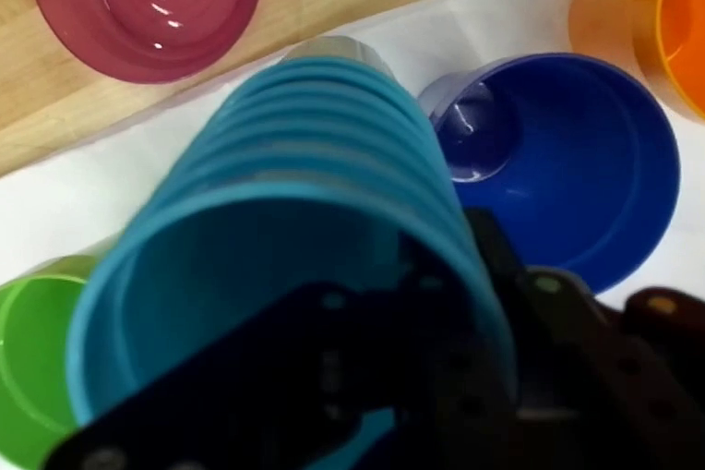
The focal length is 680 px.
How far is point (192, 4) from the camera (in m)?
0.384
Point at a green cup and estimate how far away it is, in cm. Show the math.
Location: (9, 356)
Edges: (7, 459), (30, 274)
Apparent span = √((30 − 7)² + (459 − 274)²) = 186 px
True span ≈ 7.7 cm
Depth = focal length × true span ÷ apparent span = 680 × 7.7 ÷ 186 = 28.2 cm
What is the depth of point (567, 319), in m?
0.114
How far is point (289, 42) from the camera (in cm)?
38.5
